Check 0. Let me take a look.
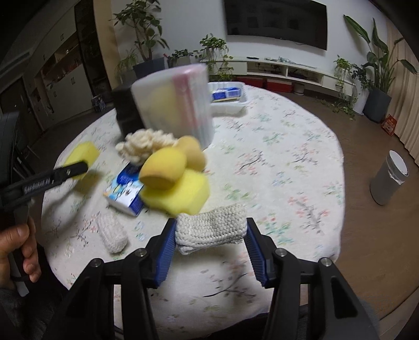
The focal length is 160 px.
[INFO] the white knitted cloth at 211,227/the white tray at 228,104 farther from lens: the white tray
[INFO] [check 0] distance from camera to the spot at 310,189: 0.18 m
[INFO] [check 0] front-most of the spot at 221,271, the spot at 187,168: the spot at 221,271
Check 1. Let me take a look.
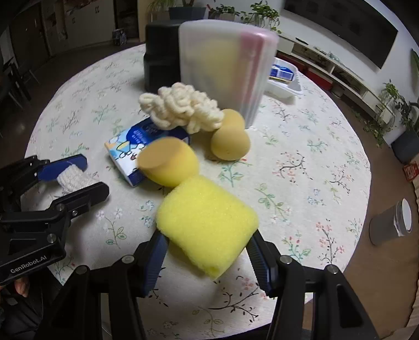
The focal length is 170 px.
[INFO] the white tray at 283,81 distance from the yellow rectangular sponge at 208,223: 0.34 m
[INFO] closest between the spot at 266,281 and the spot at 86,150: the spot at 266,281
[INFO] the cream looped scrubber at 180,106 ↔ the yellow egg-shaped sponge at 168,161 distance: 0.05 m
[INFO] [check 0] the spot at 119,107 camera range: 0.23 m
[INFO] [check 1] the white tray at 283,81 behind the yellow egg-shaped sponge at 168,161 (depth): 0.19 m
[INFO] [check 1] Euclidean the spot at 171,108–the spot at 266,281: 0.13 m
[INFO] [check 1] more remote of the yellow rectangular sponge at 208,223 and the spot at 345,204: the spot at 345,204
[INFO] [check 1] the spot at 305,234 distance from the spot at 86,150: 0.27 m
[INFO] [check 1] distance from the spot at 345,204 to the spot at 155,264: 0.23 m
